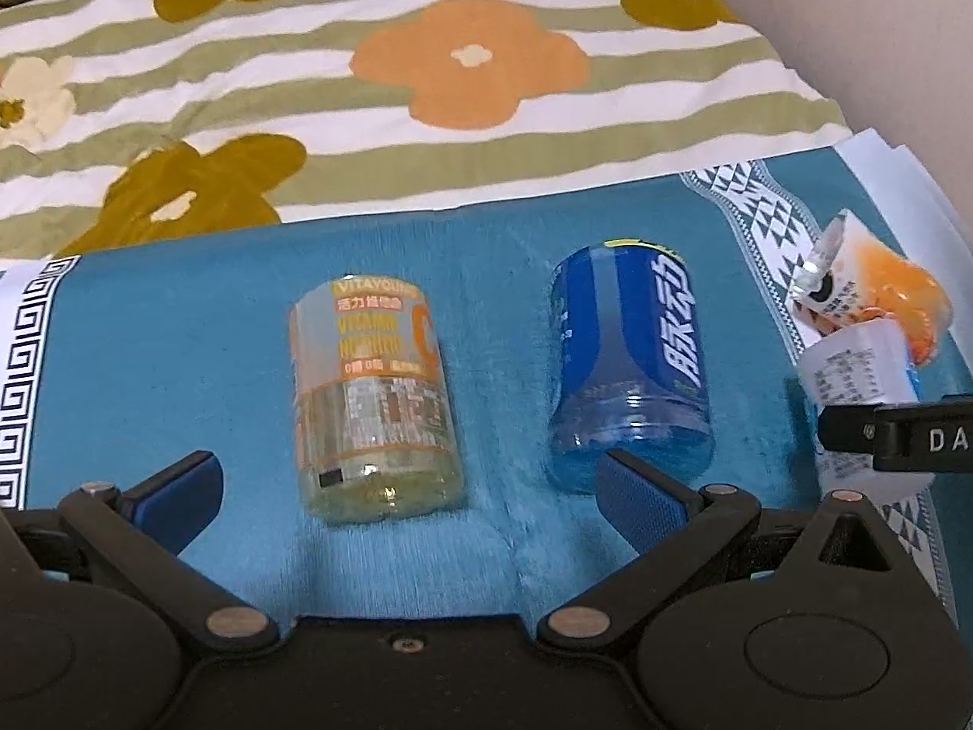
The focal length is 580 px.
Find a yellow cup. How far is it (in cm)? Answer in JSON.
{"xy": [376, 398], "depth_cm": 18.9}
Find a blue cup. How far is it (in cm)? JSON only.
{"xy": [628, 357], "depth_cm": 19.0}
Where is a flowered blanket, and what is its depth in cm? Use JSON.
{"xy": [342, 40], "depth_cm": 68.1}
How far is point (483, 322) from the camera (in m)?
0.268
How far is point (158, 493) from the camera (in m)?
0.107
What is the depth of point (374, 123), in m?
0.604
